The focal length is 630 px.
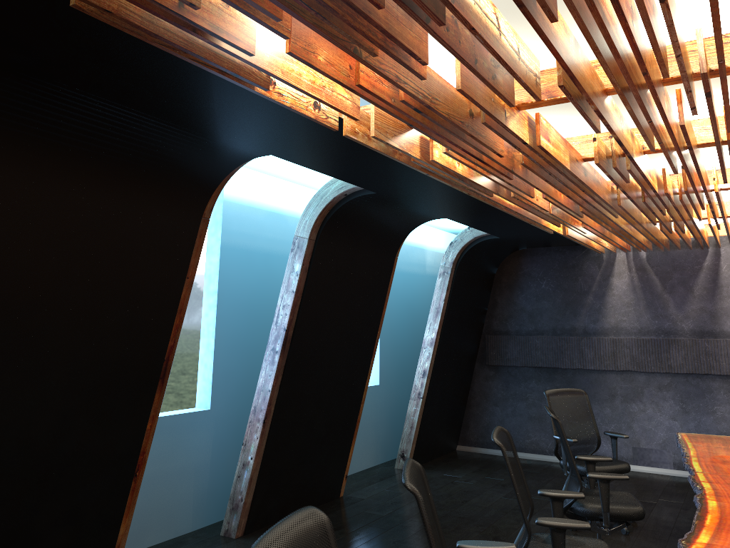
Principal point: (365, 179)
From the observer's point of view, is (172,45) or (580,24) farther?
(172,45)

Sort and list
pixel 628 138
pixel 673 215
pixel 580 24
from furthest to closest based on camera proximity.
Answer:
pixel 673 215 > pixel 628 138 > pixel 580 24

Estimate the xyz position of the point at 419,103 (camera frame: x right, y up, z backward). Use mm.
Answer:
(272, 380, -3113)

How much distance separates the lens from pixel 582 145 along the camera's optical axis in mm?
4669

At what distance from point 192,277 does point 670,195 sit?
12.7 ft

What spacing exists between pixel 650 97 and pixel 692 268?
20.4 ft

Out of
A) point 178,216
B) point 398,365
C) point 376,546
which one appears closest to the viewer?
point 178,216

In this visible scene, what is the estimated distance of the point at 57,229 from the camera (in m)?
3.73

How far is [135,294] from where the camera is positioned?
14.0 ft

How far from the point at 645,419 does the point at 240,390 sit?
5.54 meters

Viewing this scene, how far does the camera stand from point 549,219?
20.8 feet

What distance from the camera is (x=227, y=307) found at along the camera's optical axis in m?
6.47

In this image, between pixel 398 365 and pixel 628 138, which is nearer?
pixel 628 138

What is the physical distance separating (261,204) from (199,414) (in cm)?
230

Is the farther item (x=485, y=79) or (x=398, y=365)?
(x=398, y=365)

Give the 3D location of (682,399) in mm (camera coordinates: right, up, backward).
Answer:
(4197, -2902, -8262)

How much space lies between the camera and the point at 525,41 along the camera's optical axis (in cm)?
381

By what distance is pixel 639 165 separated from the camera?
13.7ft

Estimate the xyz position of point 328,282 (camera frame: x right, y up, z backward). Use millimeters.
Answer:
(-354, -1010, -6150)

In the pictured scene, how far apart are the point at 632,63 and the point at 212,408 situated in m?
5.11

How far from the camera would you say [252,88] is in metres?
2.87

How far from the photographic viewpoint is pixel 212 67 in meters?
2.66

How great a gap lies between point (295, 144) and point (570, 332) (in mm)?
6573
